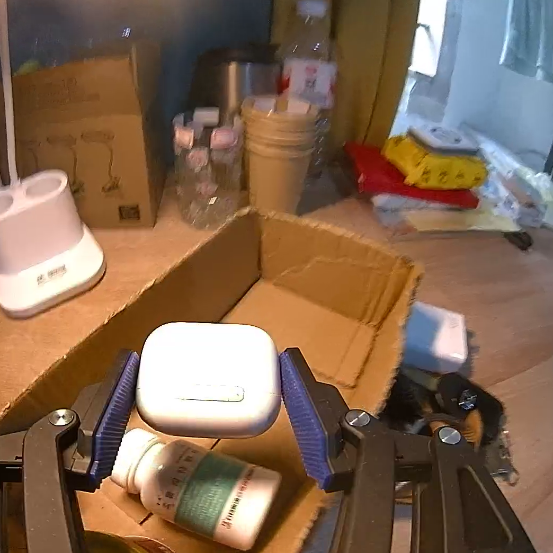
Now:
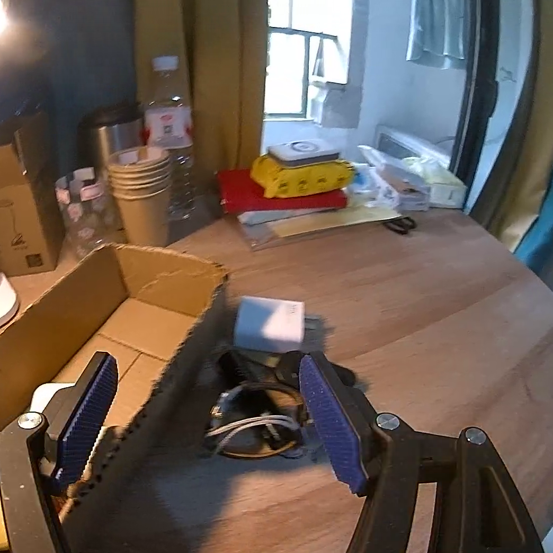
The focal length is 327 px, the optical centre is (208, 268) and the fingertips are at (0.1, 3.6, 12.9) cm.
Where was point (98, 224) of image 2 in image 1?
[222, 179]
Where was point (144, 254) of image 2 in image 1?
[303, 230]
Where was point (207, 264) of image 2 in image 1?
[389, 257]
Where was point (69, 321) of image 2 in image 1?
[192, 305]
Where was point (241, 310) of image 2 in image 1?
[411, 318]
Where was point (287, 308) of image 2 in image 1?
[450, 321]
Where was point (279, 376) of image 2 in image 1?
[440, 402]
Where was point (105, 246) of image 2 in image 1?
[249, 212]
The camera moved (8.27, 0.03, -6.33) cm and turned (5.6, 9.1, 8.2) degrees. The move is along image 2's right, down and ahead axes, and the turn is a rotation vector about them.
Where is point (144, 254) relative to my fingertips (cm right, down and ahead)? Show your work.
Same point in image 1: (303, 230)
Lens distortion: small
Without the rotation = (303, 230) rotated by (-5.6, -9.1, -8.2) degrees = (245, 254)
Parallax in x = 245 − 144 = 101 px
Pixels from centre = 245 − 208 = 37 px
Depth = (focal length × move right − pixels from centre × move ahead) / parallax = (327 × 8.27 − 37 × (-6.33)) / 101 = (2704.29 − (-234.21)) / 101 = 2938.5 / 101 = 29.1 cm
Right of the camera = (x − centre x) × depth / focal length = (144 − 208) × 29.1 / 327 = -5.7 cm
Down from the camera = (y − centre y) × depth / focal length = (254 − 268) × 29.1 / 327 = -1.2 cm
From the fingertips = (right, down, depth) − fingertips = (-5.7, -1.2, 29.1) − (0.1, 3.6, 12.9) = (-5.8, -4.8, 16.2) cm
Between the fingers? no
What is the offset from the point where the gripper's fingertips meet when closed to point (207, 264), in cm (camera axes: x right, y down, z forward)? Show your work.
Same point in image 1: (389, 257)
Lens distortion: too large to triangulate
Depth by eye ≈ 26.4 cm
Right of the camera = (x − centre x) × depth / focal length = (207 − 208) × 26.4 / 327 = -0.1 cm
Down from the camera = (y − centre y) × depth / focal length = (264 − 268) × 26.4 / 327 = -0.3 cm
From the fingertips = (right, down, depth) − fingertips = (-0.1, -0.3, 26.4) − (0.1, 3.6, 12.9) = (-0.2, -3.9, 13.5) cm
Between the fingers? no
